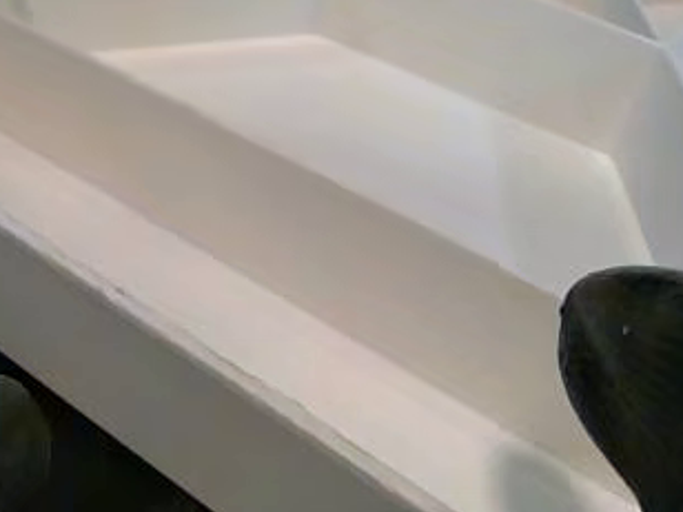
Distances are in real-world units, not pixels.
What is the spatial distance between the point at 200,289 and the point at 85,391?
0.039 m

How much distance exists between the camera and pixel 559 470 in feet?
0.479

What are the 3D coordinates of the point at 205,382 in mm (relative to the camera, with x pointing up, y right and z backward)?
(-17, -18, -118)

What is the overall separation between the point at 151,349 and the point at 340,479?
0.032 m

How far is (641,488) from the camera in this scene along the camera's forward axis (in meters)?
0.089

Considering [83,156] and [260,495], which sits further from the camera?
[83,156]

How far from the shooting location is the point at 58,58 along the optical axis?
0.175 m

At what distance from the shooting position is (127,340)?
12.6 centimetres

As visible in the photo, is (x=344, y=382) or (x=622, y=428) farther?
(x=344, y=382)

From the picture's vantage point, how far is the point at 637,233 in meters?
0.200

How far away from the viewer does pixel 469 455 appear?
0.493 ft

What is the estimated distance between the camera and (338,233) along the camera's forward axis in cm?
15.7

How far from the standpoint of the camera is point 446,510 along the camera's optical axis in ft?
0.360

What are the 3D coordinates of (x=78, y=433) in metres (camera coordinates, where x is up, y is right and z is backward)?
(-0.030, -0.044, -0.146)

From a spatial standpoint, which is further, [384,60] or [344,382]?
[384,60]

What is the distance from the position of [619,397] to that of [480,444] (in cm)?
6.0

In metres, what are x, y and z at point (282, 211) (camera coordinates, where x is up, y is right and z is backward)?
(0.008, -0.011, -0.161)

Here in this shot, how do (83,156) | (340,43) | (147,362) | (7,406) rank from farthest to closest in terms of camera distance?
(340,43)
(83,156)
(147,362)
(7,406)

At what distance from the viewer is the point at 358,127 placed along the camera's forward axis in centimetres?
22.2

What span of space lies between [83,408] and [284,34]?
142mm

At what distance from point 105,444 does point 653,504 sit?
0.298 feet

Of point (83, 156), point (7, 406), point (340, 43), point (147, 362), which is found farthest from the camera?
point (340, 43)

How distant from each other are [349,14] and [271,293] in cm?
10.5
